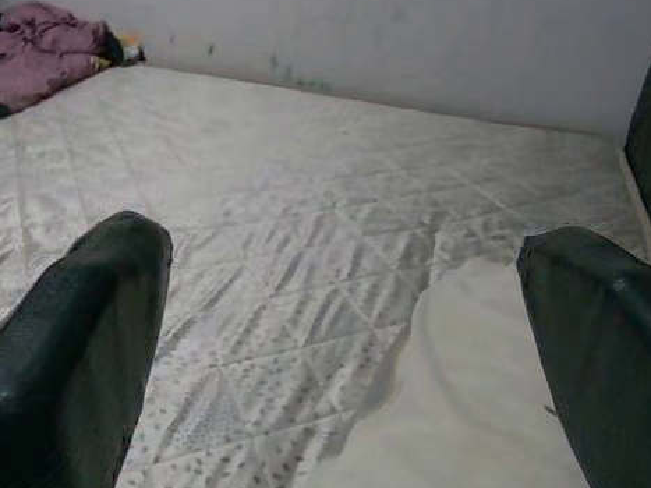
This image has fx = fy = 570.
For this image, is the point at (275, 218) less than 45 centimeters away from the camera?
No.
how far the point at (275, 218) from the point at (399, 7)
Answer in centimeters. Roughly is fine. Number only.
62
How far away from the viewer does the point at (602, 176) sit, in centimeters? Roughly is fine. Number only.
102
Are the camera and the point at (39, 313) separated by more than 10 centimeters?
No.
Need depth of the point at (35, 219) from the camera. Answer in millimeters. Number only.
822
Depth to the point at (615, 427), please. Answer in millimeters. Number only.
77
